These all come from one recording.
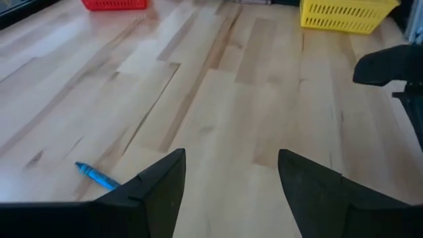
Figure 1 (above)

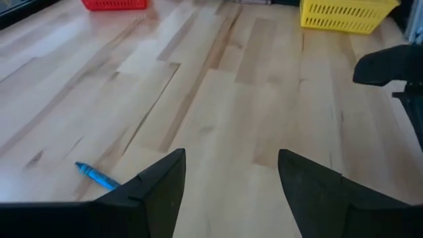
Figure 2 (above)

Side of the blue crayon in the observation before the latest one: left.
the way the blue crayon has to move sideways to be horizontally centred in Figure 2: right.
